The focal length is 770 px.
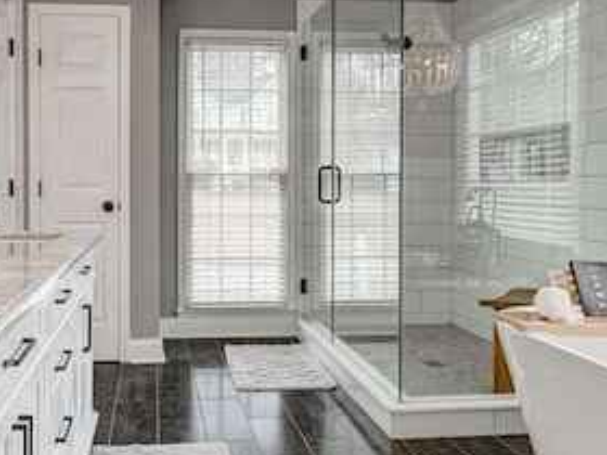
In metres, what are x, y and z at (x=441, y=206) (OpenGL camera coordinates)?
(0.68, 0.11, -3.95)

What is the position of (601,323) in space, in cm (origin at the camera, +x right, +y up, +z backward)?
(113, -36, -306)

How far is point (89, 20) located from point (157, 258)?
59.7 inches

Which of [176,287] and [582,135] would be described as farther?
[176,287]

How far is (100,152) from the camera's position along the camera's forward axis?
4.58m

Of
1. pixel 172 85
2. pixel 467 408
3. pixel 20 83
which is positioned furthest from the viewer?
pixel 172 85

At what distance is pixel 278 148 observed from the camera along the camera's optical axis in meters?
5.51

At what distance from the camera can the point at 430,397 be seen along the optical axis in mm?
3450

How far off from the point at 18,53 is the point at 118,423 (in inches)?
89.4

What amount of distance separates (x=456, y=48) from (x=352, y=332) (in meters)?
1.61

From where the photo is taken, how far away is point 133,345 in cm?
466

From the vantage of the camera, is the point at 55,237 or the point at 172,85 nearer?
the point at 55,237

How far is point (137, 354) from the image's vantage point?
15.3ft

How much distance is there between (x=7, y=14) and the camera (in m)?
4.16

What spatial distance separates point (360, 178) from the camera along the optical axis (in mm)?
4276

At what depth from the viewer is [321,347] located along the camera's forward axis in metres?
4.63

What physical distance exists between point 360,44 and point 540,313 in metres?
1.89

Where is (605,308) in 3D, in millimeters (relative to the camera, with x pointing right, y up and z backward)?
(1194, -320, -3205)

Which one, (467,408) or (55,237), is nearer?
(55,237)

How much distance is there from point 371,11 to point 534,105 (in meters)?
0.99

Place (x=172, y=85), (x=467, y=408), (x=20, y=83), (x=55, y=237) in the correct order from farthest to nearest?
(x=172, y=85), (x=20, y=83), (x=467, y=408), (x=55, y=237)

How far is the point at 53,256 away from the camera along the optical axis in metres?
1.98

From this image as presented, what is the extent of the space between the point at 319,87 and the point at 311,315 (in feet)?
5.00
